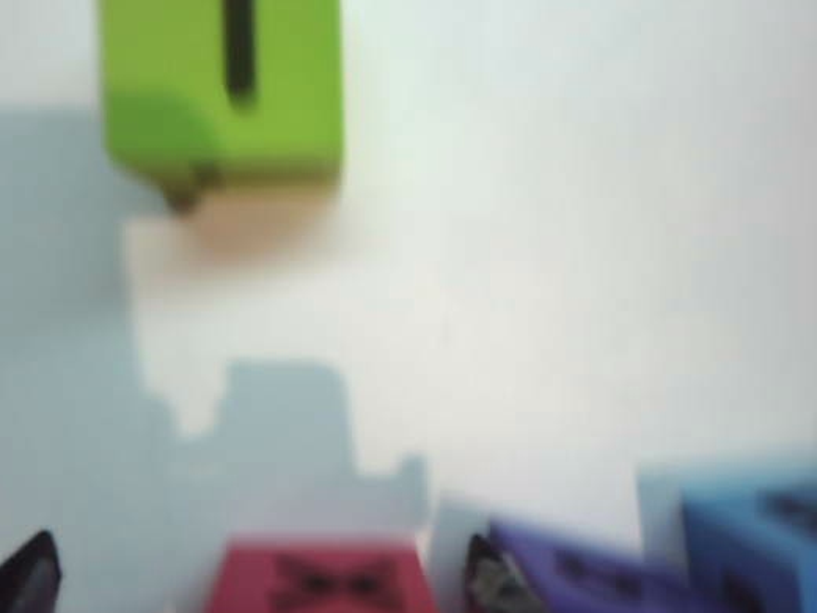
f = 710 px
- tell me up or down in the wrist image to point at the purple block @ (613,602)
Format: JSON
- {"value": "down"}
- I'm aiming for the blue block @ (748,533): left or right from here? Format: JSON
- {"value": "right"}
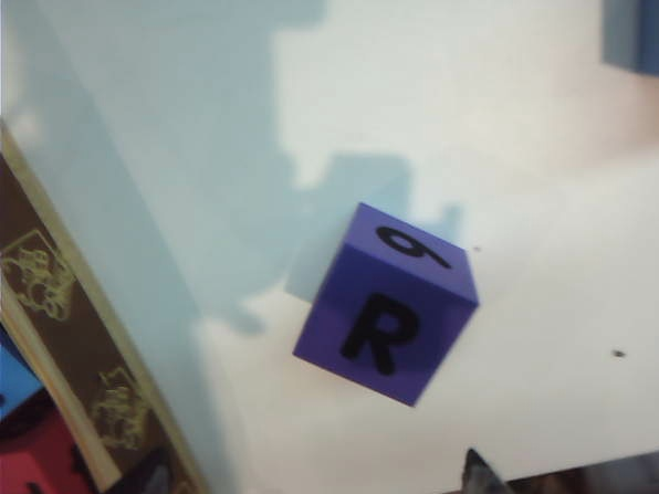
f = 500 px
- I'm aiming for the blue block @ (18,381): left or right from here? Format: JSON
- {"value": "left"}
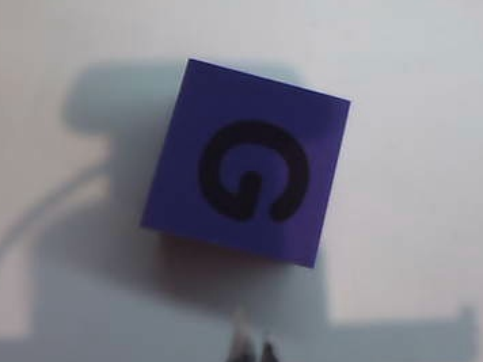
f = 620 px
- I'm aiming for the purple block: left or right from here? Format: JSON
- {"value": "left"}
